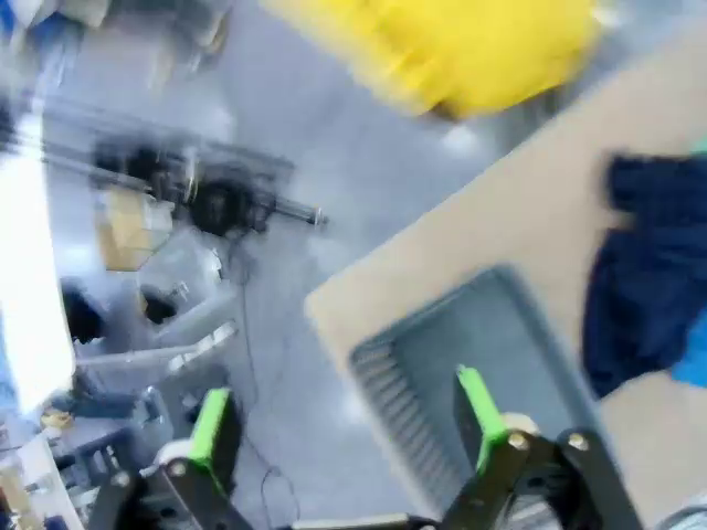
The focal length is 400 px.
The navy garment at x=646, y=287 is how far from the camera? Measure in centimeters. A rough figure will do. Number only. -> 36
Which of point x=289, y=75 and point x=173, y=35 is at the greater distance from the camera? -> point x=173, y=35
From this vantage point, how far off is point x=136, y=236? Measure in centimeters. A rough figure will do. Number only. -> 174
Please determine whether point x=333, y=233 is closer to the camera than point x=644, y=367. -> no
